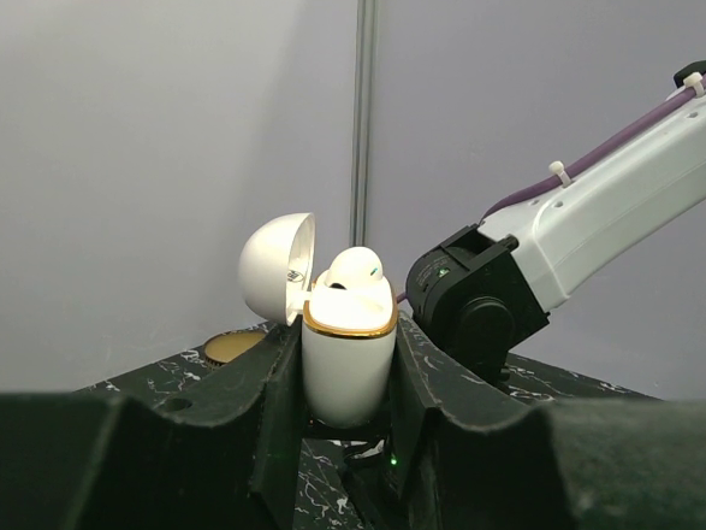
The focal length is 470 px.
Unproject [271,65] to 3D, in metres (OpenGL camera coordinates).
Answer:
(-0.142, 0.345, -0.805)

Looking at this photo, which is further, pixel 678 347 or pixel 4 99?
pixel 678 347

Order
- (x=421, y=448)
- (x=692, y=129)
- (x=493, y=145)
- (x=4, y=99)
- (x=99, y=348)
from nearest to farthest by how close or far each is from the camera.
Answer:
(x=421, y=448), (x=692, y=129), (x=4, y=99), (x=99, y=348), (x=493, y=145)

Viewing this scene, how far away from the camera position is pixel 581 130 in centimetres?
75.3

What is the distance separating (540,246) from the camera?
274mm

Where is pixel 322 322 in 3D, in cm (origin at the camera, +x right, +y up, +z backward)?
(-0.7, -1.3, -10.6)

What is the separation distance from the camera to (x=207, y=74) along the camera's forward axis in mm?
715

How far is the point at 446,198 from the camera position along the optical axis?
3.027ft

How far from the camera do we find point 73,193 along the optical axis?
60.3cm

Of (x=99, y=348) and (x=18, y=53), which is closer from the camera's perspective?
(x=18, y=53)

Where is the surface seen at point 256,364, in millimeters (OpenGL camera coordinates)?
(-20, -20, -97)

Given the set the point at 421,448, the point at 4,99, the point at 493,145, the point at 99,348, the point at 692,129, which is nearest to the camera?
the point at 421,448

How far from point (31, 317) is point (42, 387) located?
0.101 metres

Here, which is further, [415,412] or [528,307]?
[528,307]

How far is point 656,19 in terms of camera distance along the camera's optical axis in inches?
26.36

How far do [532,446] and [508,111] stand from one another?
871 mm

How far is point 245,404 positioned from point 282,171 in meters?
0.834

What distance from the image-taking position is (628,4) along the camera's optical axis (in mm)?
686

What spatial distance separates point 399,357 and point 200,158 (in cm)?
70.5

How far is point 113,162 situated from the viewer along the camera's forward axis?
2.079 ft

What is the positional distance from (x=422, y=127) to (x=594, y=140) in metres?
0.318

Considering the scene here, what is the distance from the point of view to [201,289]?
2.595 feet

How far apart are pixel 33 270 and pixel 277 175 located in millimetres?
423
